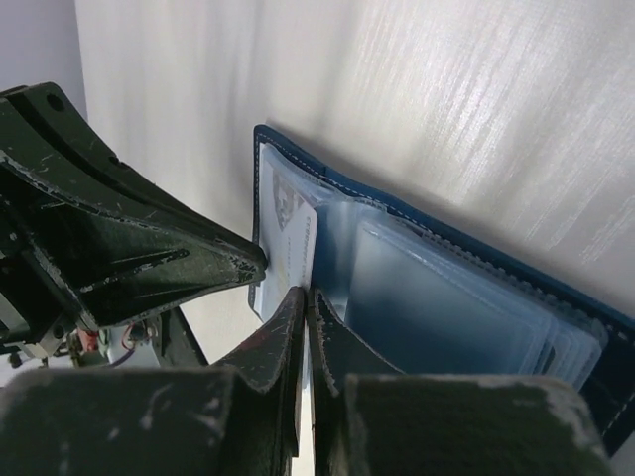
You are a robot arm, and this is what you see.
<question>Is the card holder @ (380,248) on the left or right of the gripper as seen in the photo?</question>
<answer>Right</answer>
